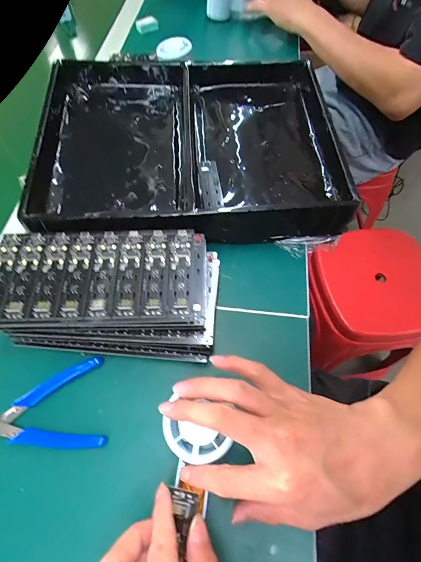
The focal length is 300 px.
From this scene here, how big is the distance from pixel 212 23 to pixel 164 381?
77.2cm

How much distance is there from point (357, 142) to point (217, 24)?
0.421m

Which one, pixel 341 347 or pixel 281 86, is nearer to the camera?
pixel 281 86

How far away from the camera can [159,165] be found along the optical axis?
434 millimetres

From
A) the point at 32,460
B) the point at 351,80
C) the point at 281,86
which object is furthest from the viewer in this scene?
the point at 351,80

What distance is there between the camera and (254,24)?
632mm

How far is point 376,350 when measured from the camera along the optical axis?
66.8cm

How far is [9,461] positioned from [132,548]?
0.154 metres

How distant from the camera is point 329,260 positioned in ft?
2.261

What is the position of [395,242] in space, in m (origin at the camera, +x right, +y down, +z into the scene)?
(0.414, -0.085, 0.683)

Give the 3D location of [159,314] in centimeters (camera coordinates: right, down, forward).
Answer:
(-4.6, 3.0, 27.5)

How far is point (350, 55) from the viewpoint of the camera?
526 mm

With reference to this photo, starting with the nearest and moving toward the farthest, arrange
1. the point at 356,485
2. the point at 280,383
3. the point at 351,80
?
the point at 356,485 < the point at 280,383 < the point at 351,80

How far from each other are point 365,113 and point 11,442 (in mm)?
898

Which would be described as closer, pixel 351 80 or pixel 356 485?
pixel 356 485

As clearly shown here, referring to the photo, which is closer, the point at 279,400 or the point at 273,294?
the point at 279,400

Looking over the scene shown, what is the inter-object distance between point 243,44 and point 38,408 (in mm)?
780

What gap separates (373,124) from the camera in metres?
0.733

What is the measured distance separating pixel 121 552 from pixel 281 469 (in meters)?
0.113

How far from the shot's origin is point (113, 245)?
31.1cm

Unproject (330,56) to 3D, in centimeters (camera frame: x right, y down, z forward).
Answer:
(22.4, -41.9, 57.1)

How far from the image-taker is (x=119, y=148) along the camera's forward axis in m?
0.452

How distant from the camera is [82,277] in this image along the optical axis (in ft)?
0.965
